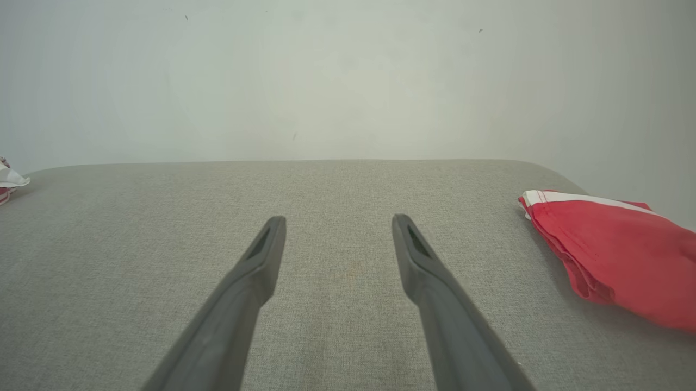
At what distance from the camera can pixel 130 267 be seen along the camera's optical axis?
244mm

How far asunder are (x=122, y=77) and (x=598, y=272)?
33.52 inches

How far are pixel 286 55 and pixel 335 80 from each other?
0.352 ft

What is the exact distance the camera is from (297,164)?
45.2 cm

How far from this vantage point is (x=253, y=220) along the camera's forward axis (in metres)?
0.30

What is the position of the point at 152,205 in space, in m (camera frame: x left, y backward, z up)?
(0.249, -0.330, 0.014)

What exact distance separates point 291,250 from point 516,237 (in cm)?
22.7

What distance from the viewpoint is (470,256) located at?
24.6cm

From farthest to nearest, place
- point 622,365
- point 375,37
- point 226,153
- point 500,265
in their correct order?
point 226,153 → point 375,37 → point 500,265 → point 622,365

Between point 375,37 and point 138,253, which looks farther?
point 375,37

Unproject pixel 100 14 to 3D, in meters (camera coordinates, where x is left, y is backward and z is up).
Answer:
(0.504, -0.502, 0.409)

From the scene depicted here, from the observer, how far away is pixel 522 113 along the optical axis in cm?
55.2

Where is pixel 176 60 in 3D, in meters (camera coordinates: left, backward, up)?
(0.360, -0.541, 0.325)

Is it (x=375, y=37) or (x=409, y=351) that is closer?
(x=409, y=351)

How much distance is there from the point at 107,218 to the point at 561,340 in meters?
0.47

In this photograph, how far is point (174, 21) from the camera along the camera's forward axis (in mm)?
505

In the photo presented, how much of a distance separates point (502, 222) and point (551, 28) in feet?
1.48

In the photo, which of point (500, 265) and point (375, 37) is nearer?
point (500, 265)

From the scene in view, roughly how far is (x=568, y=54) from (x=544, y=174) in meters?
0.28

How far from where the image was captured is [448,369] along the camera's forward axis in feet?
0.20

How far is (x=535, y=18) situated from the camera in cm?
46.9

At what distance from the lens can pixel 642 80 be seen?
0.50 metres

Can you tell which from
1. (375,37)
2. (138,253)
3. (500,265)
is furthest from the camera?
(375,37)
